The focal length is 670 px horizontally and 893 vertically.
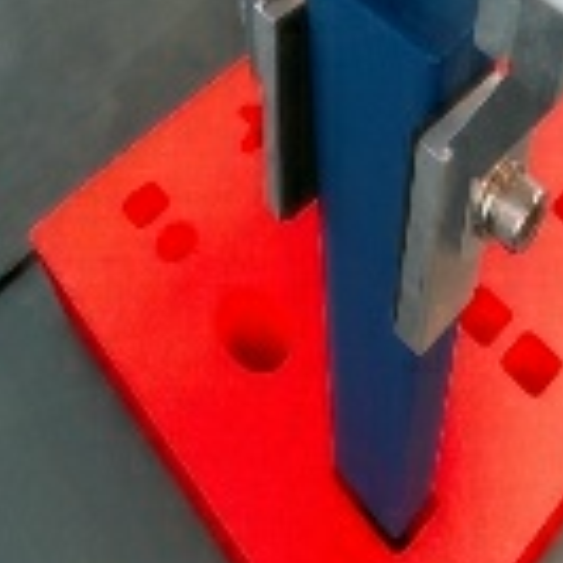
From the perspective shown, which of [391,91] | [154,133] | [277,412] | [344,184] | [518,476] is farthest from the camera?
[154,133]

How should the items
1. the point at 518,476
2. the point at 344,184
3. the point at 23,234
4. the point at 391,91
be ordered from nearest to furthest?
1. the point at 391,91
2. the point at 344,184
3. the point at 518,476
4. the point at 23,234

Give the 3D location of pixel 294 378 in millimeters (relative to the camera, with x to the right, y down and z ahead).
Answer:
(5, 29, 261)

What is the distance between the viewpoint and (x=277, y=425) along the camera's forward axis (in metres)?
0.252

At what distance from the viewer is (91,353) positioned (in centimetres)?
34.1

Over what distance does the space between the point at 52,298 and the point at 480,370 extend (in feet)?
0.746

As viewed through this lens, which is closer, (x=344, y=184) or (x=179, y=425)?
(x=344, y=184)

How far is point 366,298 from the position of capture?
0.164 meters

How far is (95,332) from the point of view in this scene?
0.931ft

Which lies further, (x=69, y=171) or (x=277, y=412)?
(x=69, y=171)

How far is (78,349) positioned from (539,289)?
0.224 metres

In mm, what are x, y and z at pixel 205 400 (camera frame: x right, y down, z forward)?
(-30, 35, 261)

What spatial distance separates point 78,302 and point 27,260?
3.98 inches

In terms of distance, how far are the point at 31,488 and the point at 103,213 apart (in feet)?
0.332

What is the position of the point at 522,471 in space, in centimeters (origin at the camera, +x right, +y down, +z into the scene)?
(8.7, 5.1, 23.1)

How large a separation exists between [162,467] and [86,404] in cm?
5.0

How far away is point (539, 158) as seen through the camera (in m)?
0.304

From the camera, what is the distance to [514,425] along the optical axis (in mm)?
240

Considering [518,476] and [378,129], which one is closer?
[378,129]

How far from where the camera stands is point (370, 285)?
0.525 feet

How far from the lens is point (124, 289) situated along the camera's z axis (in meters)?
0.292

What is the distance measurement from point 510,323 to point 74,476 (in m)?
0.201

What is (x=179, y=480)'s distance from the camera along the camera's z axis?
277 mm
